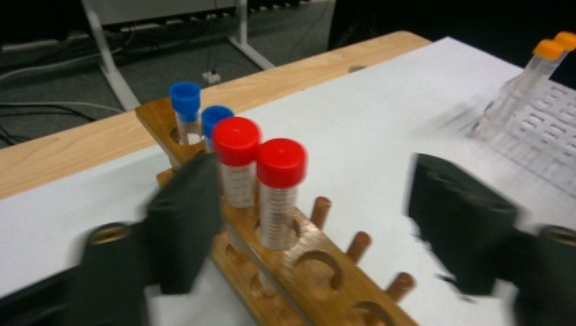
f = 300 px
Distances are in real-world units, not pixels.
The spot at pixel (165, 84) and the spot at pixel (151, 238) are 159 centimetres apart.
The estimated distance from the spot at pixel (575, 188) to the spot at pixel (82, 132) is 54 centimetres.
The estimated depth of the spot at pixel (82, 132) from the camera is 33 centimetres.
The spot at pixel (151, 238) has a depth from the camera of 7 centimetres.
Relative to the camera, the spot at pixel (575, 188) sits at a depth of 30 centimetres.
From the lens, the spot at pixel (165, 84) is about 149 centimetres away.
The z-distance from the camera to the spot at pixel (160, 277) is 7 centimetres.
